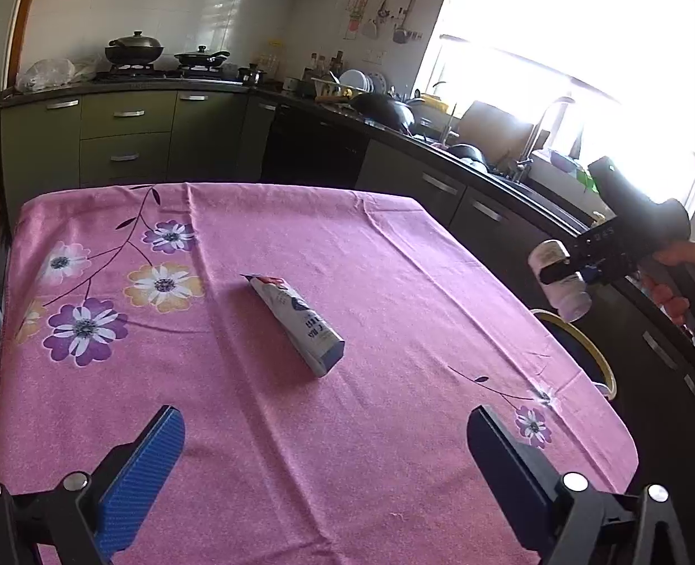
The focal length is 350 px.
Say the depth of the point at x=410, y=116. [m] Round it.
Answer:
1.28 m
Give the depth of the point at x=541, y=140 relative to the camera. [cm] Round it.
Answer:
120 cm
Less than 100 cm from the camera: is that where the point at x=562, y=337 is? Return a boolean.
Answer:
True
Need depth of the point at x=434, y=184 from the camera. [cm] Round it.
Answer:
101 cm
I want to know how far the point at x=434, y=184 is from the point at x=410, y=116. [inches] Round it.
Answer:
18 in
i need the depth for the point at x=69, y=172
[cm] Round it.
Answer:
113 cm
